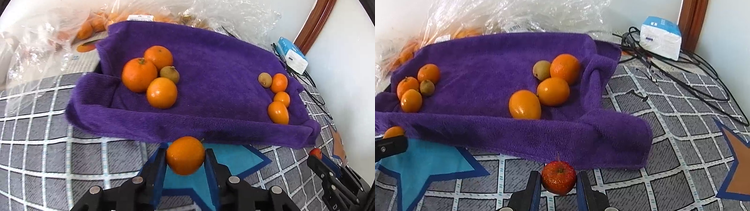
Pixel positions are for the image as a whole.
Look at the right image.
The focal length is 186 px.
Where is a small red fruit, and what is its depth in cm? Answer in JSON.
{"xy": [558, 177], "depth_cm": 11.0}
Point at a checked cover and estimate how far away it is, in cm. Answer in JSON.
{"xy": [660, 165], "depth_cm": 15.4}
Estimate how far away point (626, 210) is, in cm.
13.3
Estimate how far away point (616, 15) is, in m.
0.399
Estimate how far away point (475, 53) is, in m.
0.293
